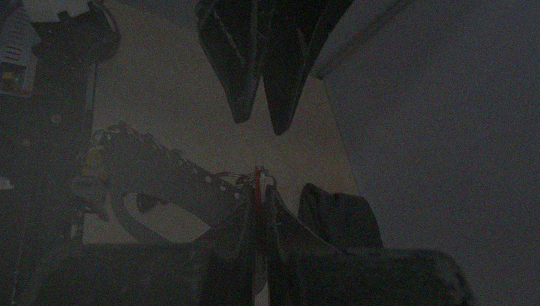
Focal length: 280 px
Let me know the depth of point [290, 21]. 0.202 m.
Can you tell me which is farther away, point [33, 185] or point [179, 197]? Point [33, 185].
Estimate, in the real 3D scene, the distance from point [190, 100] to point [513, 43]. 0.730 m.
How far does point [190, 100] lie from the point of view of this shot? 0.612 m.
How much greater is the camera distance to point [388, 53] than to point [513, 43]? 0.237 m.
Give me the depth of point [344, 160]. 0.872 m.
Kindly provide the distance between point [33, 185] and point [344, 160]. 0.750 m.
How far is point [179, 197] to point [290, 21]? 0.146 m.
